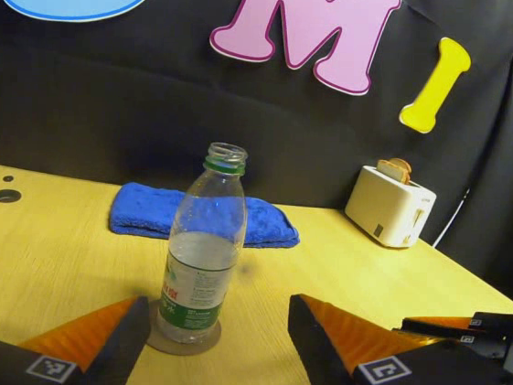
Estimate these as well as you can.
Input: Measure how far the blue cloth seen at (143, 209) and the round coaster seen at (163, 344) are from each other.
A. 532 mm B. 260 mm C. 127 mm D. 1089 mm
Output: B.
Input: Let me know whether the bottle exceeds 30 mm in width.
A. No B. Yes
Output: B.
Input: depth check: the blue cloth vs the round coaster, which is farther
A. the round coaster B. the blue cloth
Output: B.
